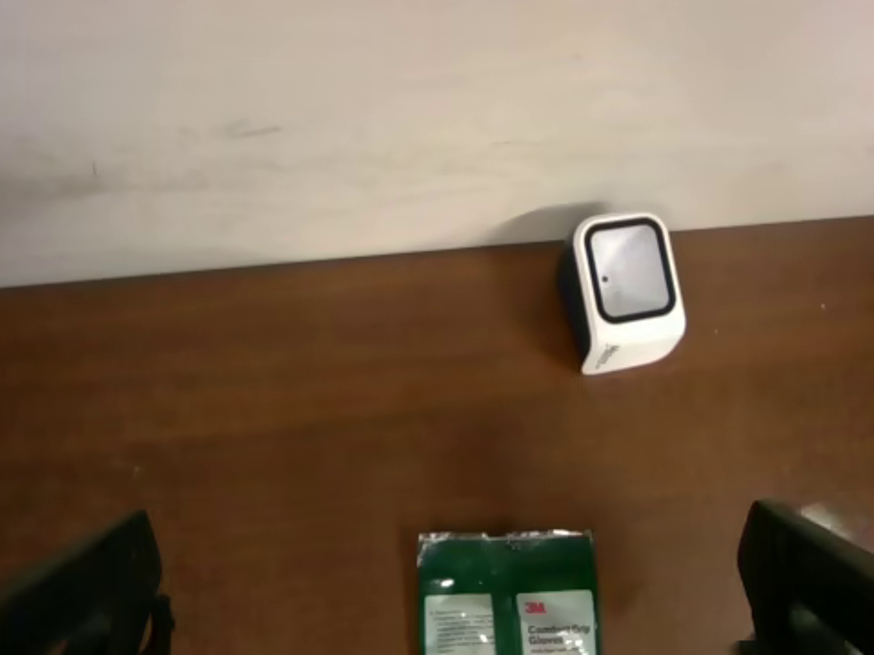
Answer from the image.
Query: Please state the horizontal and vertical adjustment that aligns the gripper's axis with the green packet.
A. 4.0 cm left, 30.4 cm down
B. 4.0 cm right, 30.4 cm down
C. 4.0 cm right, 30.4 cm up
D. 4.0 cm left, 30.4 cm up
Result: B.
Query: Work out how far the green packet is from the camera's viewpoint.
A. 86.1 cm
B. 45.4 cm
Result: B.
